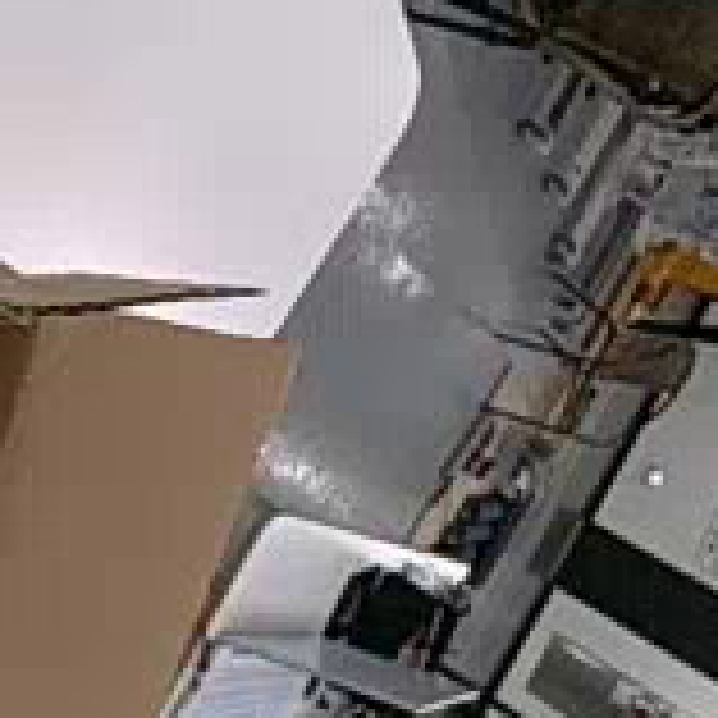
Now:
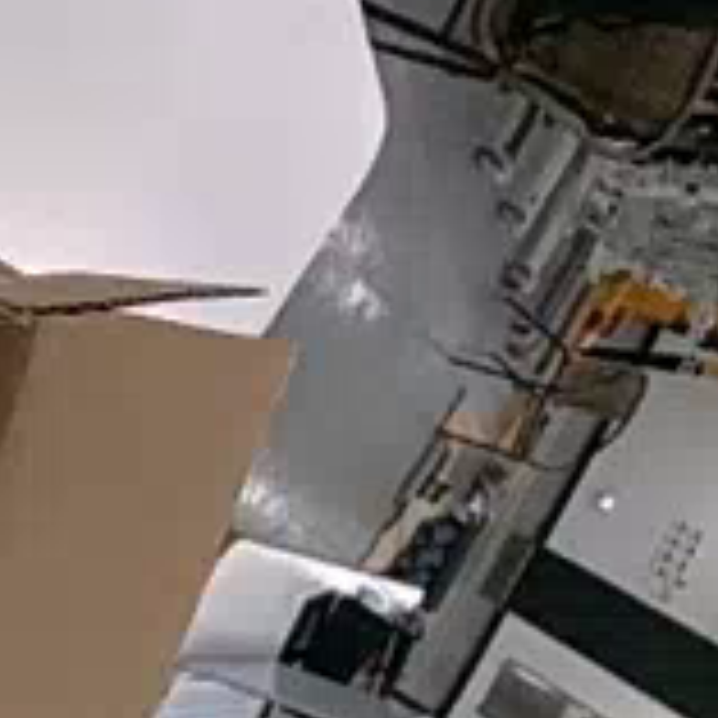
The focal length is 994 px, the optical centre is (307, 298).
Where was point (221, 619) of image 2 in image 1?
[264, 595]
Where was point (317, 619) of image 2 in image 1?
[362, 594]
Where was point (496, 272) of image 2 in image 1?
[540, 245]
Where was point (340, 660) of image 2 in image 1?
[385, 635]
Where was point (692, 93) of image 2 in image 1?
out of view
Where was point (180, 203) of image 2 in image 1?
[207, 166]
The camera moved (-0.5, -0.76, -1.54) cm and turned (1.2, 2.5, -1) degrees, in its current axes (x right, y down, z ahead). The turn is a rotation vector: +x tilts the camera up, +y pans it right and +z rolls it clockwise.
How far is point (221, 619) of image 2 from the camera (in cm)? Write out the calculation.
Same point in image 1: (264, 595)
Lens distortion: small
With the camera's turn undone = (264, 595) rotated by (-1.2, -2.5, 1) degrees = (215, 618)
Parallax in x = 215 - 221 = -6 px, too small to triangulate
Estimated depth ~ 115.8 cm
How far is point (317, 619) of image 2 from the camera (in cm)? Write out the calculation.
Same point in image 1: (362, 594)
Lens distortion: small
With the camera's turn undone = (362, 594) rotated by (-1.2, -2.5, 1) degrees = (313, 617)
Parallax in x = 313 - 317 = -4 px, too small to triangulate
Estimated depth ~ 147.4 cm
